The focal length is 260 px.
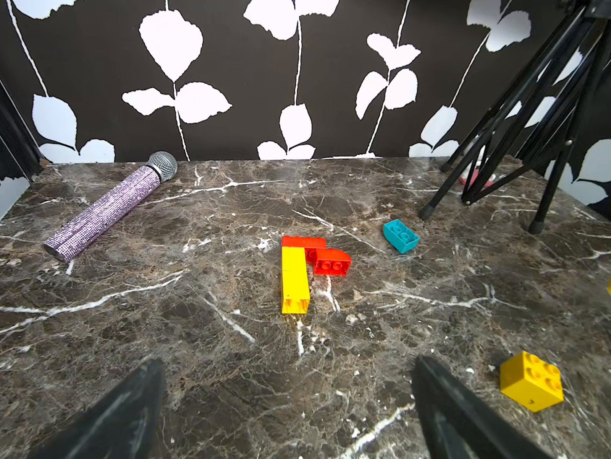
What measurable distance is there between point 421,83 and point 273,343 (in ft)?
1.92

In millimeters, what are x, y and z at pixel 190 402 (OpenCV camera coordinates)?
(-111, 155, 242)

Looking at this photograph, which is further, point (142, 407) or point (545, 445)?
point (545, 445)

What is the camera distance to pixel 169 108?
1.572ft

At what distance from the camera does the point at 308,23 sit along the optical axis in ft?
1.49

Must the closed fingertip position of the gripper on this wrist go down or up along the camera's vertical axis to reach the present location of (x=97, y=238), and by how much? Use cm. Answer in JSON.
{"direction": "up", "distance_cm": 3.5}

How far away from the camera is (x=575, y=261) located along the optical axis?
1.555 ft

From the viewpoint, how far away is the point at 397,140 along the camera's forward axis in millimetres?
662

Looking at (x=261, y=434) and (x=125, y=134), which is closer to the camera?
(x=261, y=434)

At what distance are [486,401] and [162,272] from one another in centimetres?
40.2

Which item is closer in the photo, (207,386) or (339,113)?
(207,386)

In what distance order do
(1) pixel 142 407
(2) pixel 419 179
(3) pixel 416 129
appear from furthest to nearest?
(3) pixel 416 129, (2) pixel 419 179, (1) pixel 142 407

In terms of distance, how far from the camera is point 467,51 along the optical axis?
1.835ft

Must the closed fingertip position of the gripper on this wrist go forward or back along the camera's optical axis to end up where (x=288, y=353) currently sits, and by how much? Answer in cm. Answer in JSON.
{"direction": "forward", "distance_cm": 19.4}

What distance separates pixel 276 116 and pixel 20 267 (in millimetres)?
479

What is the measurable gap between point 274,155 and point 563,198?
65.7 cm

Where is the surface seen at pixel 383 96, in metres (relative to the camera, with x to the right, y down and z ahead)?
(0.170, -0.276, 0.579)

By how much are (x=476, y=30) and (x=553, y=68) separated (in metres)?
0.22

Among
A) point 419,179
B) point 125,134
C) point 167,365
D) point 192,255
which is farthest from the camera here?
point 419,179

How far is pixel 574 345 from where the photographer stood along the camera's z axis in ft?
1.17

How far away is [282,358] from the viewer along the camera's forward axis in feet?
0.94

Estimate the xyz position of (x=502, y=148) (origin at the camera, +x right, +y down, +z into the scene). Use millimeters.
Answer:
(332, -129, 465)

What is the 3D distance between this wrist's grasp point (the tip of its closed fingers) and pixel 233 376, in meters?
0.20

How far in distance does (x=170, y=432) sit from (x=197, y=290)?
0.14m

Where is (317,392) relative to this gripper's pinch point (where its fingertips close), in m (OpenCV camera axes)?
(0.020, 0.107, 0.173)

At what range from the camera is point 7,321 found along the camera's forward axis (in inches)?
10.21

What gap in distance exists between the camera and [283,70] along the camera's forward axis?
1.618 feet
